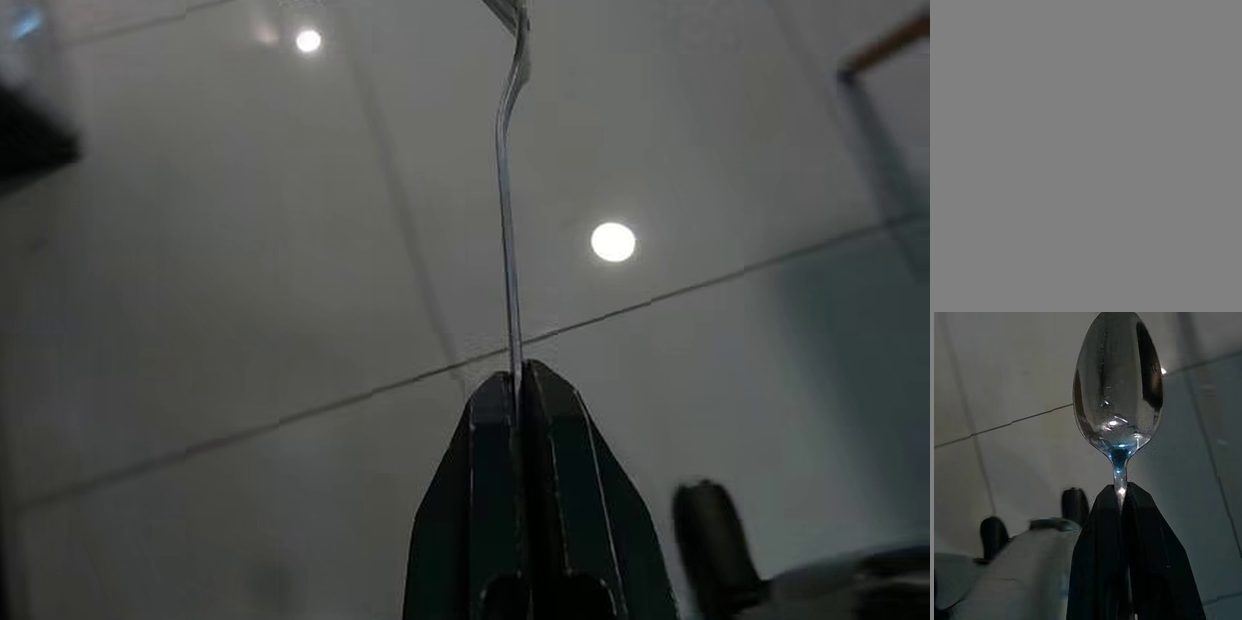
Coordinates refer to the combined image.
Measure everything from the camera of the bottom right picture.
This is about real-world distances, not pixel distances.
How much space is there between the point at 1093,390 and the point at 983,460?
0.63 metres

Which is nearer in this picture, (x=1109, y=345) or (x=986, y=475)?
(x=1109, y=345)

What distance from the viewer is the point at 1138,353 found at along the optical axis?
110 millimetres

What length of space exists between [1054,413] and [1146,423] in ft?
1.92

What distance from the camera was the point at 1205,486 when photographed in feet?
2.07

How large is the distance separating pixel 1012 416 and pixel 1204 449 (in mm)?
496

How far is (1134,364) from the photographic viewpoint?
11.0cm

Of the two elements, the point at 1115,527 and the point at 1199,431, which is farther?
the point at 1199,431

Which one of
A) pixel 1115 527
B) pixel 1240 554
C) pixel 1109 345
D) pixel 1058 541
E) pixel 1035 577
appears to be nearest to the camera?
pixel 1115 527

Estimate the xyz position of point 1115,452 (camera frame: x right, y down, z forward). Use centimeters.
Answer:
(1.2, -0.6, 11.3)

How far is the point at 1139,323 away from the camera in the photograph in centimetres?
11.1

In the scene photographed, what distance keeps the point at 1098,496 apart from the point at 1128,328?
0.07 metres

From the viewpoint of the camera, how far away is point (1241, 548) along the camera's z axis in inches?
24.52

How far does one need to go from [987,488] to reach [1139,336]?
0.64 meters

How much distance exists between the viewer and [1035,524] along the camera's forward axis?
0.31 metres

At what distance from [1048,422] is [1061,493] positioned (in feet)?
0.61

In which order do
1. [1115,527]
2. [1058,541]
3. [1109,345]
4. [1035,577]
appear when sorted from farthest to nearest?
[1058,541] > [1035,577] > [1109,345] > [1115,527]

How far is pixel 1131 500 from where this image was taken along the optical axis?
0.291ft

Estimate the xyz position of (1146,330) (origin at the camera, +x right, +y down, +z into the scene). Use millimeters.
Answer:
(26, -60, 113)

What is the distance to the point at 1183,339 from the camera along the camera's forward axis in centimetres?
65.7

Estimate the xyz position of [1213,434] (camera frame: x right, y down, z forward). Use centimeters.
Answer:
(31.2, -7.8, 63.8)

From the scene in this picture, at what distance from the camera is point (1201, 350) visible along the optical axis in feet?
2.15
